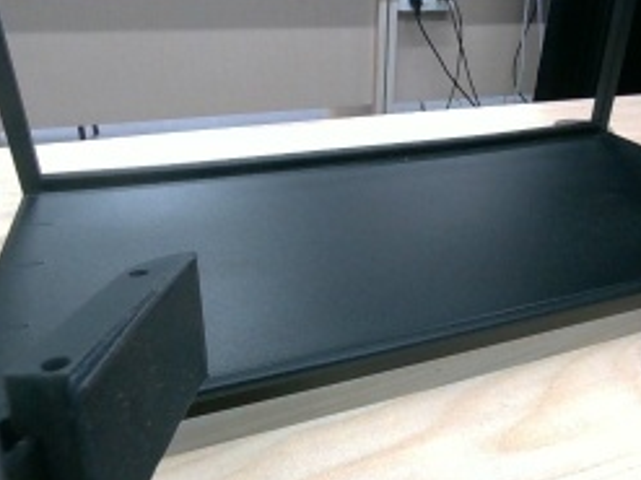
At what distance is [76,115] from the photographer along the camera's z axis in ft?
4.549

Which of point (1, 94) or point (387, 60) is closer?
point (1, 94)

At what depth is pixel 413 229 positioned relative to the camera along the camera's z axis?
0.879 feet

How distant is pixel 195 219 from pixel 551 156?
21.5 cm

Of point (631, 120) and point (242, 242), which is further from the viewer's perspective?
point (631, 120)

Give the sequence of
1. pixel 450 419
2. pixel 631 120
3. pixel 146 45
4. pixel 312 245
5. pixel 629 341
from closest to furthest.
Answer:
1. pixel 450 419
2. pixel 629 341
3. pixel 312 245
4. pixel 631 120
5. pixel 146 45

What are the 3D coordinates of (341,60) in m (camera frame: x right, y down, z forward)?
(0.057, -0.468, 1.466)

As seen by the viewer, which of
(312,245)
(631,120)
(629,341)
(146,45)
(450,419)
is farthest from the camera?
(146,45)

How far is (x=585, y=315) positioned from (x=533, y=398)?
0.054 m

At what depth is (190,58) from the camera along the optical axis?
1.378 metres

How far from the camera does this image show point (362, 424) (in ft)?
0.598

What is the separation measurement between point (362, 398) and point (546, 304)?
0.083 m

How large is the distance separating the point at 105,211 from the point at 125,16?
1164 millimetres

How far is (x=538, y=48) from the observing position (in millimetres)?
1587

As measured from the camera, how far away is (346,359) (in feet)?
0.625

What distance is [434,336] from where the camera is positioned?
0.659 feet

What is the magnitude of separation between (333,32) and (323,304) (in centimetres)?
132.3

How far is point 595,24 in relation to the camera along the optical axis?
1.246m

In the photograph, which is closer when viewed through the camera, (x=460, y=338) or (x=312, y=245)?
(x=460, y=338)

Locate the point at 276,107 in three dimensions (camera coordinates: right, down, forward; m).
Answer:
(-0.111, -0.347, 1.492)

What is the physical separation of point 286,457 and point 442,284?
97 mm

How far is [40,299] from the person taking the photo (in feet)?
0.753

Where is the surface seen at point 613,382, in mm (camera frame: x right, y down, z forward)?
(108, 52, 196)
